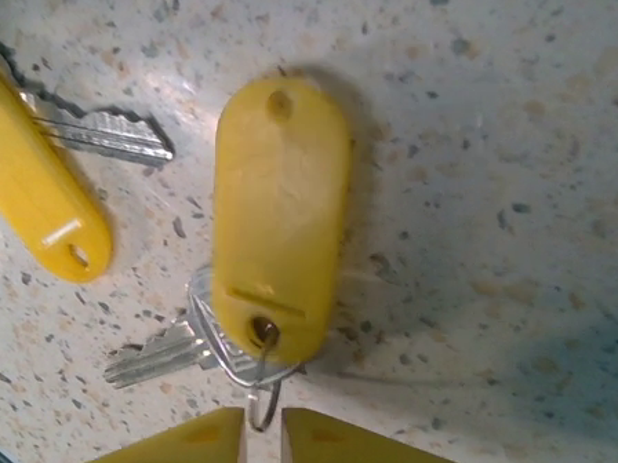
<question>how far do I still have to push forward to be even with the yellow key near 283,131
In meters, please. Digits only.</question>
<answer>0.009</answer>
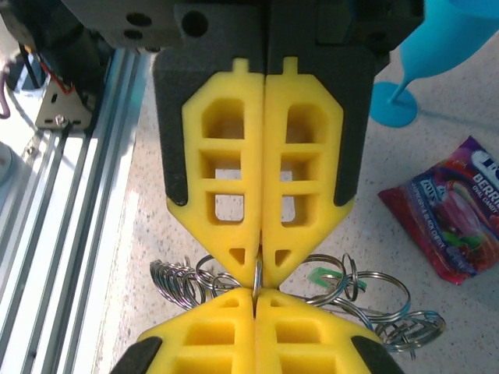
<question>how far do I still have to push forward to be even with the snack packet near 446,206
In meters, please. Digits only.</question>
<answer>0.224</answer>
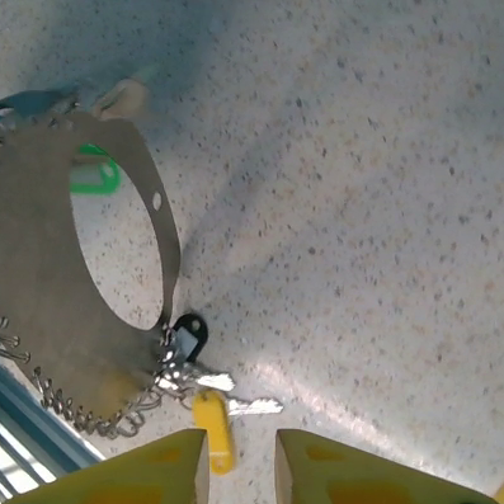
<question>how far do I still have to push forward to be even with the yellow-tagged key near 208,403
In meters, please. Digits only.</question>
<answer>0.149</answer>
